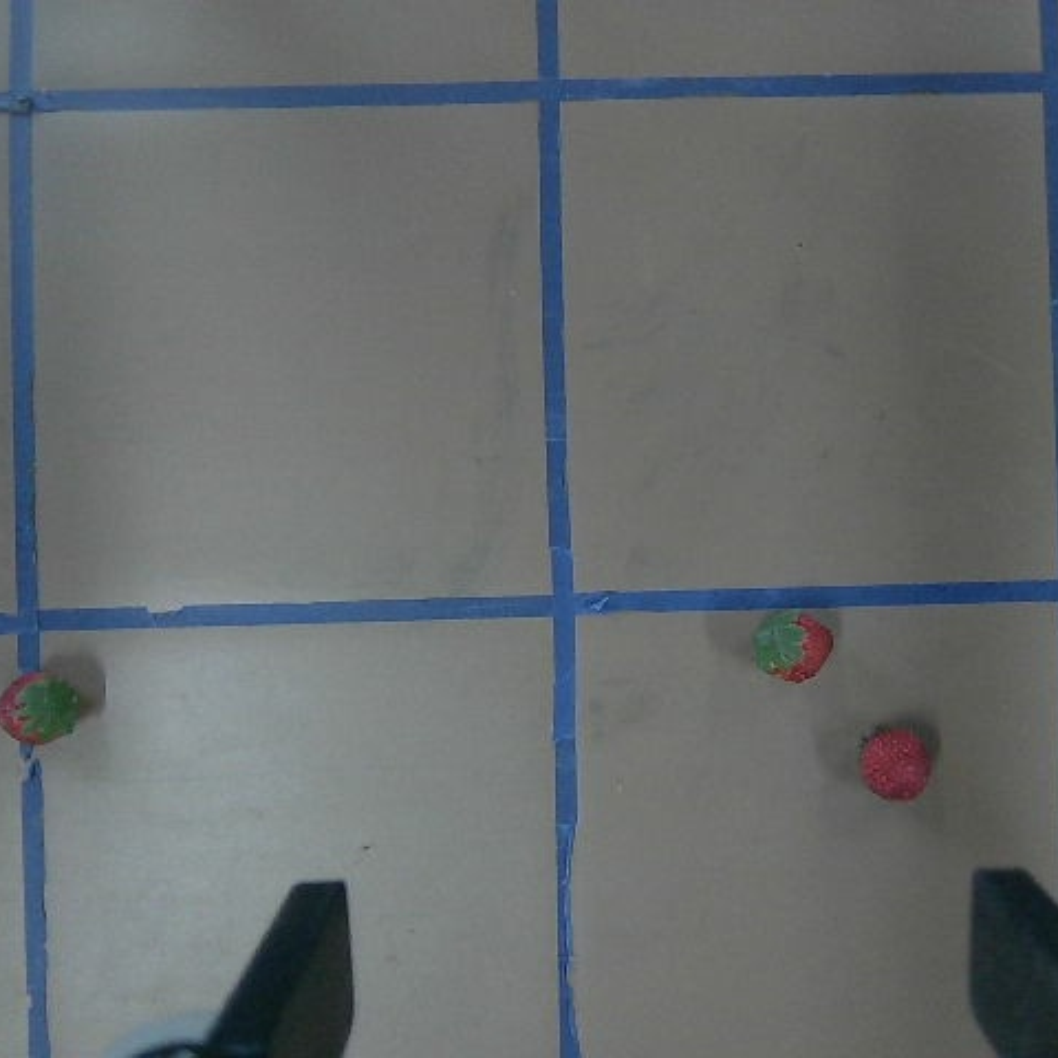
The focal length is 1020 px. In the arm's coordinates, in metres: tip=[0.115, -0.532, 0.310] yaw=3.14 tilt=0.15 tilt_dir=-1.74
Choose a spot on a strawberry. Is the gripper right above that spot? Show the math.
Strawberry: pixel (790, 640)
Spot straight below the gripper: (595, 690)
Offset right in the picture ≈ 0.084 m
Offset up in the picture ≈ 0.023 m
Picture right, in the arm's axes = (cos(yaw), sin(yaw)) = (cos(3.14), sin(3.14)) = (-1.000, 0.002)
Picture up, in the arm's axes = (-sin(yaw), cos(yaw)) = (-0.002, -1.000)
Move = offset right × picture right + offset up × picture up = 0.084 × (-1.000, 0.002) + 0.023 × (-0.002, -1.000) = (-0.084, -0.023) m
Goal = tip + move = (0.115, -0.532) + (-0.084, -0.023) = (0.031, -0.555) m
Distance to move = √((-0.084)² + (-0.023)²) = 0.087 m
Lined up (within 0.02 m)? 0.087 ≥ 0.02, so no
